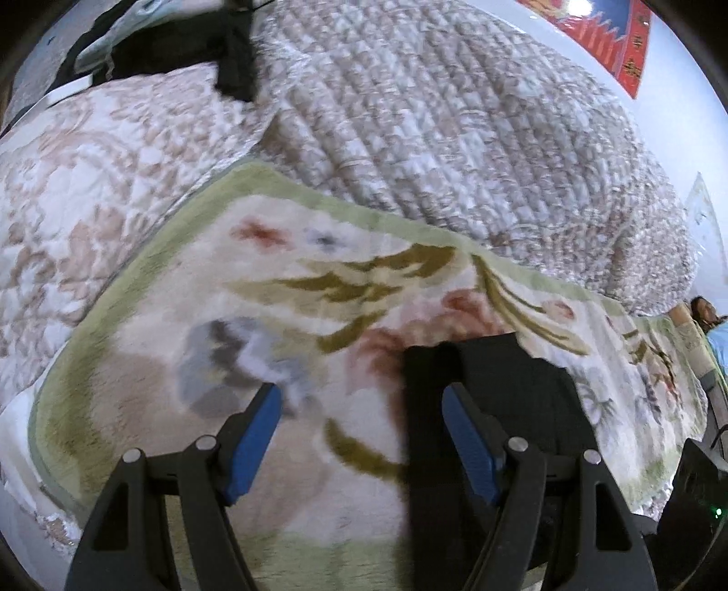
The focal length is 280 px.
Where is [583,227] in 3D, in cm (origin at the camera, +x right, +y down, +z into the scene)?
(42.4, -15.7, 38.5)

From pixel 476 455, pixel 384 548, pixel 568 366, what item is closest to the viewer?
pixel 476 455

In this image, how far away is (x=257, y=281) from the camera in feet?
0.666

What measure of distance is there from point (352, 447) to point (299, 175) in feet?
1.201

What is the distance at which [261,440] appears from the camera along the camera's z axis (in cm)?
8.7

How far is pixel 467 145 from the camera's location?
349 mm

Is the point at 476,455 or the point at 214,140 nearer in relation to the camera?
the point at 476,455

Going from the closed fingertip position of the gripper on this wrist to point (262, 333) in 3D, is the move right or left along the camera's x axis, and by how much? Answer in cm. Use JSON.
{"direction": "left", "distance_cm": 6.4}

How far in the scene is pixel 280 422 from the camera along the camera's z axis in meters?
0.141

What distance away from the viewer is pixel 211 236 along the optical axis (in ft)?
0.695

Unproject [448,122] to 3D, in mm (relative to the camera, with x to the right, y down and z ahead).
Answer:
(132, -279, 331)

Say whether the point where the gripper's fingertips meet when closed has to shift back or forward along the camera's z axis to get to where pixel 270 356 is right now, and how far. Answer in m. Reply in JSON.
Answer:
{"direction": "forward", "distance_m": 0.037}

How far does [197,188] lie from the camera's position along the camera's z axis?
242mm

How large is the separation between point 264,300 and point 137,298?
9.7cm

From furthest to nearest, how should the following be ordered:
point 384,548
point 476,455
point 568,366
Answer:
point 568,366, point 384,548, point 476,455

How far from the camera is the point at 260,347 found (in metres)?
0.169

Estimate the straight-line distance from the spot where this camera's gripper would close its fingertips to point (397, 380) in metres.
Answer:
0.072

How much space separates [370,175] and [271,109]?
17.2cm

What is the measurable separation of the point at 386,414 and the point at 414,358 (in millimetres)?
48

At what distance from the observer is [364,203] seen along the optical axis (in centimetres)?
39.1

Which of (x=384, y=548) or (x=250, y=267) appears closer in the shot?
(x=384, y=548)

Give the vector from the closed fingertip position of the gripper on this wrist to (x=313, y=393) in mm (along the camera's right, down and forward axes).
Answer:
(-28, 16, 34)

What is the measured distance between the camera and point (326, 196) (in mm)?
353

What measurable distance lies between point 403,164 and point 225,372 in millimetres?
353

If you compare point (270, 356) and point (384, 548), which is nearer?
point (384, 548)

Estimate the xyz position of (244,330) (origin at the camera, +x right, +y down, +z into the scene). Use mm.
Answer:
(-76, 13, 172)

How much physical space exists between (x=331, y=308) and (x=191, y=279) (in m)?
0.112
